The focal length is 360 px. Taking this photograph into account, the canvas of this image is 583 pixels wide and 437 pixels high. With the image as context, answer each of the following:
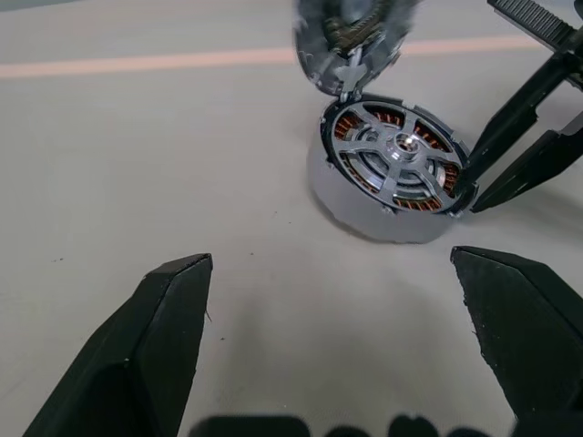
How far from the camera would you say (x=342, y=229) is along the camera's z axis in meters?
0.183

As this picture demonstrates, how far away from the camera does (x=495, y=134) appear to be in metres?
0.170

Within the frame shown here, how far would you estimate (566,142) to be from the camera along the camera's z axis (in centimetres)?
16.0

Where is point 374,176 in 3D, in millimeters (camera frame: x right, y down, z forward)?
(39, -21, 171)

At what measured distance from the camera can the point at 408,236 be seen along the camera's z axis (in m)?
0.173

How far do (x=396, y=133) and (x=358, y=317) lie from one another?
99mm

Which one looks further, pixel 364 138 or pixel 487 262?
pixel 364 138

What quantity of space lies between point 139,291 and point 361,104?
0.159m

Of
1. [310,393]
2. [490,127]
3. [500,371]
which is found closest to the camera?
[500,371]

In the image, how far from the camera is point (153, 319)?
6.7 cm

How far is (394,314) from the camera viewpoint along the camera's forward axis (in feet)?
0.480

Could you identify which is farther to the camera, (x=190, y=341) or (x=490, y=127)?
(x=490, y=127)

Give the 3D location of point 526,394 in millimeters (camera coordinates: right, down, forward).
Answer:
(47, 35, 71)

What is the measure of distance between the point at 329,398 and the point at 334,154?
105 mm

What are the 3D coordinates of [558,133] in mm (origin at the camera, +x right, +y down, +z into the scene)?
(119, -40, 159)

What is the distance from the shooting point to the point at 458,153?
0.192 metres

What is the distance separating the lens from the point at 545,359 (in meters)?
0.067

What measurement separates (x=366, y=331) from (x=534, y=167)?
4.44 inches

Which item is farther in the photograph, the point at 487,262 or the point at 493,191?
the point at 493,191

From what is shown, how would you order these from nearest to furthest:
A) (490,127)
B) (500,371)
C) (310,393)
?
(500,371) < (310,393) < (490,127)

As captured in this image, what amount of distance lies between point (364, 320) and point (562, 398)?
8.4 centimetres

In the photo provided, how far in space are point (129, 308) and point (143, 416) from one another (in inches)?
0.77

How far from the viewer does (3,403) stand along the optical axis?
0.391 ft
